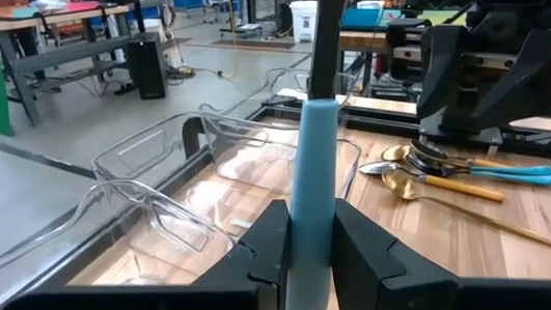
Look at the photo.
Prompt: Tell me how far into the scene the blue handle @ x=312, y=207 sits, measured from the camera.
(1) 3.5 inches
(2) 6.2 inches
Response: (1)

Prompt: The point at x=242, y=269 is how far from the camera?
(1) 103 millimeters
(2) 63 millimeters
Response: (2)

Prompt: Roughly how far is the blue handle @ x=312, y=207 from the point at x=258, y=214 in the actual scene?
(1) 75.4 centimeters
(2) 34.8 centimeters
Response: (2)

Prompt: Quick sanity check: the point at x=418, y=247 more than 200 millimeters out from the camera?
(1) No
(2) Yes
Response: (2)

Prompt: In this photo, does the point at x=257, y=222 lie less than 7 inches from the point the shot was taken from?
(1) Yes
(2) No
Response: (1)

